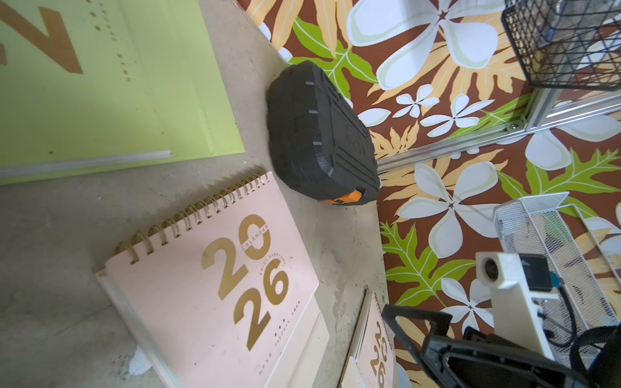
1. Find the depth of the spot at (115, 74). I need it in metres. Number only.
0.123
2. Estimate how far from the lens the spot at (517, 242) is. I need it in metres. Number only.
0.452
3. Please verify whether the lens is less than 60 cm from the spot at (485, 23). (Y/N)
Y.
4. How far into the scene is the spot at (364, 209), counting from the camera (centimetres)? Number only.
51.5
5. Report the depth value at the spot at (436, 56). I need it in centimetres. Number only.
37.4
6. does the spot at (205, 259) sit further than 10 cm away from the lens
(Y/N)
Y.
